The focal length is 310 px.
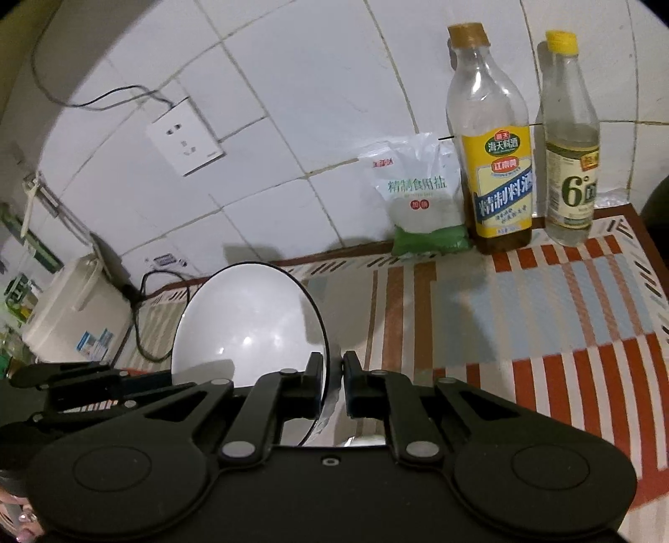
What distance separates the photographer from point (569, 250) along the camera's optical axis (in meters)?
0.295

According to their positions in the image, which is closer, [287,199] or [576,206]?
[576,206]

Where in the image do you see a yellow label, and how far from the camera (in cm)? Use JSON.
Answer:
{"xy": [494, 166], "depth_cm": 25.4}

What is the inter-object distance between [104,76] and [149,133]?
0.395ft

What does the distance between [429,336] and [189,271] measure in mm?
482

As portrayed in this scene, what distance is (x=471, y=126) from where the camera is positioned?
0.771 ft

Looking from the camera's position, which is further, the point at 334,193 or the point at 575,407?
the point at 334,193

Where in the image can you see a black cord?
[135,321]

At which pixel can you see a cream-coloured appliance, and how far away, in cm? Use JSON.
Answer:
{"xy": [75, 317], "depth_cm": 47.9}

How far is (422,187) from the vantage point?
0.333 metres

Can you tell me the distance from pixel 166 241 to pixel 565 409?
0.640m

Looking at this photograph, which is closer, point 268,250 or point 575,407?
point 575,407

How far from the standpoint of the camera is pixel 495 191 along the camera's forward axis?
0.900 ft

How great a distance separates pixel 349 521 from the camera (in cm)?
4.0

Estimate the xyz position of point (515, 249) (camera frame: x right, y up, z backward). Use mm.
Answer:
(229, 49, -332)

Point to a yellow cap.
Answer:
(562,43)

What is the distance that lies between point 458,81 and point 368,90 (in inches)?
3.79

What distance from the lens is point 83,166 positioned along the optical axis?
388 mm

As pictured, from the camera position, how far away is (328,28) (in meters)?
0.225

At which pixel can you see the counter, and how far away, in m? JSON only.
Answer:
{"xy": [522, 317], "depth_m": 0.280}

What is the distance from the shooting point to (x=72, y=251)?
0.595m

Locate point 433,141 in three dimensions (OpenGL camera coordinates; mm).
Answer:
(115, 163, -303)
